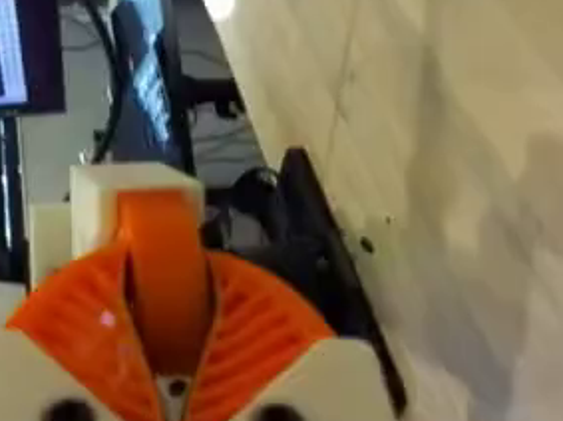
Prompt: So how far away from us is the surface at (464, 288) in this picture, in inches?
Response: 13.9 inches.

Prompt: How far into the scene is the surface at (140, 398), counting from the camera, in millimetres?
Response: 143 millimetres.

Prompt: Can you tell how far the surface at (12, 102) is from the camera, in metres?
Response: 1.922 metres.

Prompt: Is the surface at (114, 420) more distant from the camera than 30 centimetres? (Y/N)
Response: N.

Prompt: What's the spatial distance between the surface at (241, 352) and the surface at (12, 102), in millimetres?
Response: 1935 millimetres.

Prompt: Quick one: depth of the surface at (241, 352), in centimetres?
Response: 16.1 centimetres.

